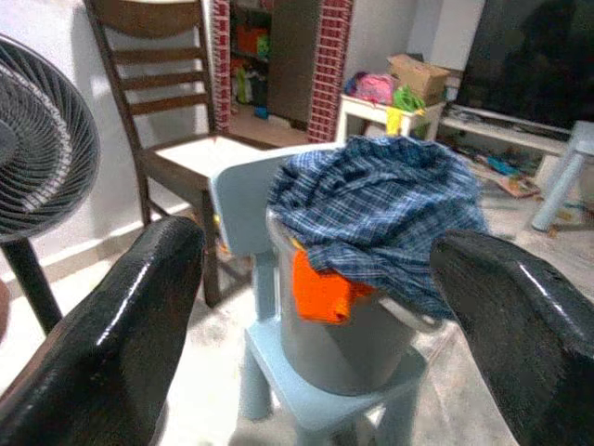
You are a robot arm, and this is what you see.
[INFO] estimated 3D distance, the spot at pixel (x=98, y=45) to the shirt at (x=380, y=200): 101.3 cm.
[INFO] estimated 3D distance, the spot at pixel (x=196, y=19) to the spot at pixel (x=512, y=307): 147.3 cm.
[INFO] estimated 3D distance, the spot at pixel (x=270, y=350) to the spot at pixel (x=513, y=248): 73.0 cm.
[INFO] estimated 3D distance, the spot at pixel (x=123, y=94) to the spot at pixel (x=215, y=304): 70.2 cm.
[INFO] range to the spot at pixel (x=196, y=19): 129.8 cm.
